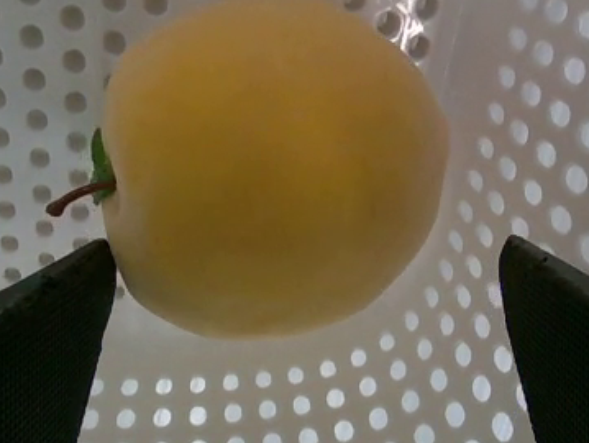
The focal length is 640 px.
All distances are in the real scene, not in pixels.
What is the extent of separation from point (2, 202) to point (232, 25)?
10.3 centimetres

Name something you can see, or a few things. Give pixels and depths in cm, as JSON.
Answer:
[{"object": "orange-yellow fruit", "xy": [274, 163], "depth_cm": 12.1}]

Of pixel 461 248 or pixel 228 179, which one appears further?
pixel 461 248

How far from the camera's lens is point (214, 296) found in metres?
0.129

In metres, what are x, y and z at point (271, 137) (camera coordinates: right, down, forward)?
(-0.004, -0.016, 0.120)

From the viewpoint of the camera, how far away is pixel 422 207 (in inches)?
5.48

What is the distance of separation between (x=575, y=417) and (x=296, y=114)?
7.3cm

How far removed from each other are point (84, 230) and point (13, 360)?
0.100m

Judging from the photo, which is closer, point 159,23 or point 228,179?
point 228,179

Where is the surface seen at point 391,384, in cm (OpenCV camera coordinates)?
(3.0, 5.0, 20.4)

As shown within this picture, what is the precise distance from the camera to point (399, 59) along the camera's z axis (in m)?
0.138

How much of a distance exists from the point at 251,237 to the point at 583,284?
60 mm

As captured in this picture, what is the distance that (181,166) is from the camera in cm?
12.0

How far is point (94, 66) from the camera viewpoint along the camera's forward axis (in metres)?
0.171

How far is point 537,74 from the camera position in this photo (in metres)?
0.154

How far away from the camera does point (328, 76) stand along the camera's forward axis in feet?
0.410

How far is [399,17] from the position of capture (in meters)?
0.173

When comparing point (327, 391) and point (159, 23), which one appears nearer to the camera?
point (159, 23)
